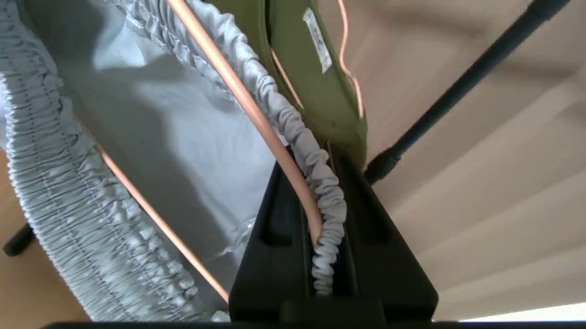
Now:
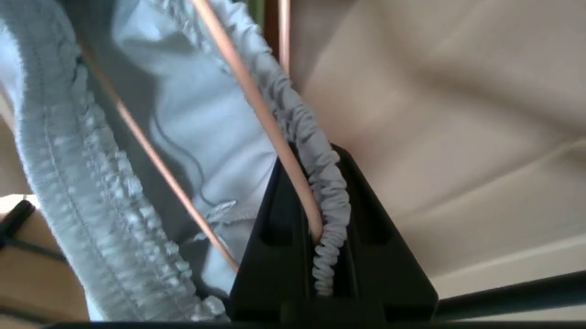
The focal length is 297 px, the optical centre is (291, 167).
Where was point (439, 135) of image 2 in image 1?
[393, 41]
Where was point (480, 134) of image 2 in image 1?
[418, 36]
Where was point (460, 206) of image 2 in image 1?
[419, 103]
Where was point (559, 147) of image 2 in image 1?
[467, 37]
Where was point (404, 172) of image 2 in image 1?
[377, 79]
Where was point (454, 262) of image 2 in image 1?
[428, 167]
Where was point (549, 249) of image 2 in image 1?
[490, 135]
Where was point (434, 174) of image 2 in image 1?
[396, 76]
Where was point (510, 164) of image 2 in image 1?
[442, 58]
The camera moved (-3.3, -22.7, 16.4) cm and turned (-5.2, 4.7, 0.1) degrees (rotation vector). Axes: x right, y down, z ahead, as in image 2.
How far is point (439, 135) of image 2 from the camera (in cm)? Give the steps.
Match in image 1: (393, 41)
Lens distortion: small
Without the rotation = (393, 41) rotated by (5.2, -4.7, -0.1) degrees = (370, 11)
Shift in y = 11 - 135 = -124 px
Pixels from centre = 11 - 167 = -156 px
Depth = (focal length · move down - pixels from centre · move ahead) / shift = (297 · (-22.7) - (-156) · 16.4) / (-124) = (-6741.9 - (-2558.4)) / (-124) = -4183.5 / (-124) = 33.7 cm
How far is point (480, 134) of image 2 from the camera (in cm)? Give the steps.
Match in image 1: (418, 36)
Lens distortion: small
Without the rotation = (418, 36) rotated by (5.2, -4.7, -0.1) degrees = (395, 7)
Shift in y = 7 - 134 = -127 px
Pixels from centre = 7 - 167 = -160 px
Depth = (focal length · move down - pixels from centre · move ahead) / shift = (297 · (-22.7) - (-160) · 16.4) / (-127) = (-6741.9 - (-2624)) / (-127) = -4117.9 / (-127) = 32.4 cm
